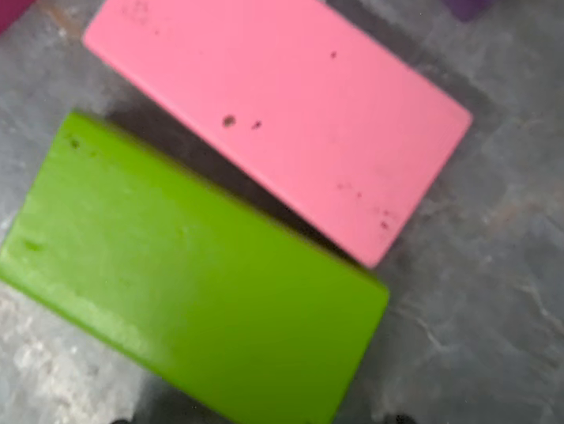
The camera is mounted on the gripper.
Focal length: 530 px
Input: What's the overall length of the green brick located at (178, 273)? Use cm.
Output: 6.0
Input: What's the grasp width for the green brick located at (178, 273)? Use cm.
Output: 3.0
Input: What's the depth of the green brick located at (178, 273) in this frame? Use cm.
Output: 8.8
